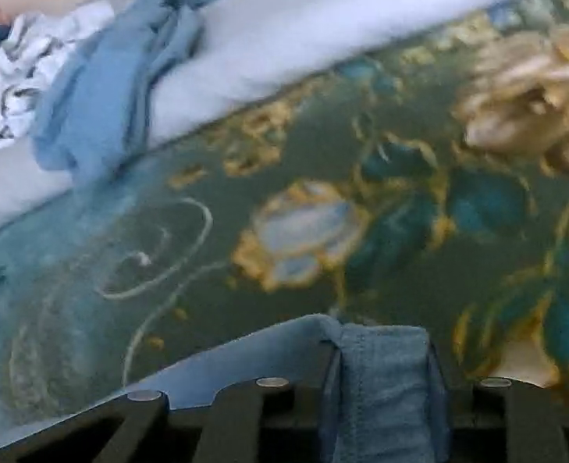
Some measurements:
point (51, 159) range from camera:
0.44 m
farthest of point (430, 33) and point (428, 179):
Point (430, 33)
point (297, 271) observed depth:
0.25 m
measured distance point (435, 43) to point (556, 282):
0.25 m
